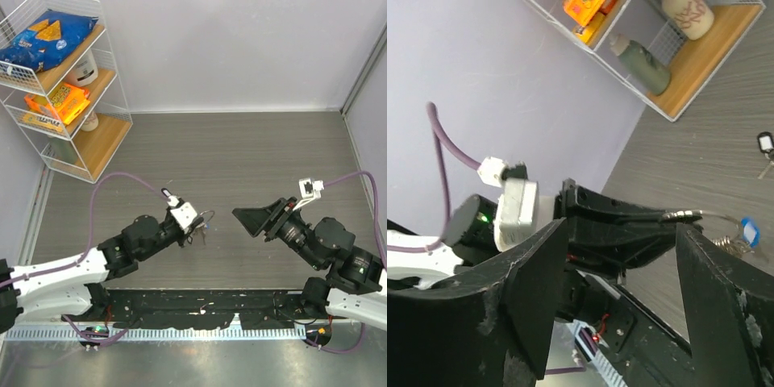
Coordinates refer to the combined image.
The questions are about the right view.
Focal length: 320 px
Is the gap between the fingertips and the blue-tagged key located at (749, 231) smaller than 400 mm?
yes
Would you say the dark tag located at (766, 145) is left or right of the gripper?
right
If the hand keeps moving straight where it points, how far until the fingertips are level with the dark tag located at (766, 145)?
about 289 mm
